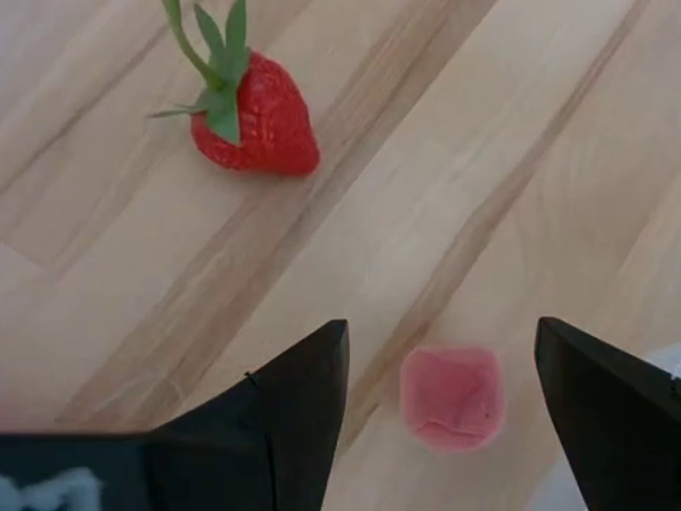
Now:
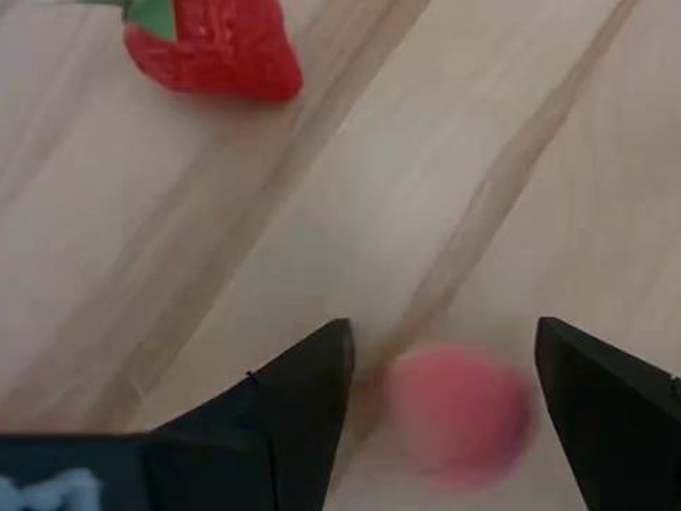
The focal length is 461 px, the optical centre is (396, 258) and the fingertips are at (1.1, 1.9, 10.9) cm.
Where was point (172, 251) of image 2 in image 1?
[211, 286]
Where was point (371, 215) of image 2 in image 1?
[368, 261]
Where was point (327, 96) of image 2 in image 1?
[336, 170]
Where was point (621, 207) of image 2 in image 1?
[565, 260]
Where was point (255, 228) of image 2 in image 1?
[276, 269]
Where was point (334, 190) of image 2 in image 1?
[339, 241]
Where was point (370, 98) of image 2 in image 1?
[369, 172]
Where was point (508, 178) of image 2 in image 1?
[475, 236]
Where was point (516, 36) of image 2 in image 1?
[485, 126]
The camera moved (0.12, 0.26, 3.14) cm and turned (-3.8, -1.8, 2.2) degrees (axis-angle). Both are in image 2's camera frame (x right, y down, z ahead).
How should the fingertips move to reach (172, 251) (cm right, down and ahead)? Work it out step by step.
Match in image 1: (211, 286)
Lens distortion: small
Without the rotation = (211, 286) rotated by (3.8, 1.8, -2.2) degrees = (229, 262)
Disparity in x = 229 − 172 = 57 px
Pixels from centre = 229 − 396 = -167 px
Depth = (focal length × move right − pixels from centre × move ahead) ÷ disparity = (461 × 0.12 − (-167) × 3.14) ÷ 57 = (55.32 − (-524.38)) ÷ 57 = 579.7 ÷ 57 = 10.2 cm
Right of the camera = (x − centre x) × depth ÷ focal length = (172 − 396) × 10.2 ÷ 461 = -5.0 cm
Down from the camera = (y − centre y) × depth ÷ focal length = (251 − 258) × 10.2 ÷ 461 = -0.2 cm
Offset = (right, down, depth) − fingertips = (-5.0, -0.2, 10.2) − (1.1, 1.9, 10.9) = (-6.1, -2.1, -0.7) cm
If I closed now, would that point be between the fingertips? no
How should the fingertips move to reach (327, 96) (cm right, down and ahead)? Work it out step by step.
Match in image 1: (336, 170)
Lens distortion: small
Without the rotation = (336, 170) rotated by (3.8, 1.8, -2.2) degrees = (346, 140)
Disparity in y = 140 − 96 = 44 px
Pixels from centre = 140 − 258 = -118 px
Depth = (focal length × move down − pixels from centre × move ahead) ÷ disparity = (461 × 0.26 − (-118) × 3.14) ÷ 44 = (119.86 − (-370.52)) ÷ 44 = 490.38 ÷ 44 = 11.1 cm
Right of the camera = (x − centre x) × depth ÷ focal length = (327 − 396) × 11.1 ÷ 461 = -1.7 cm
Down from the camera = (y − centre y) × depth ÷ focal length = (96 − 258) × 11.1 ÷ 461 = -3.9 cm
Offset = (right, down, depth) − fingertips = (-1.7, -3.9, 11.1) − (1.1, 1.9, 10.9) = (-2.8, -5.8, 0.2) cm
If I closed now, would that point be between the fingertips? no
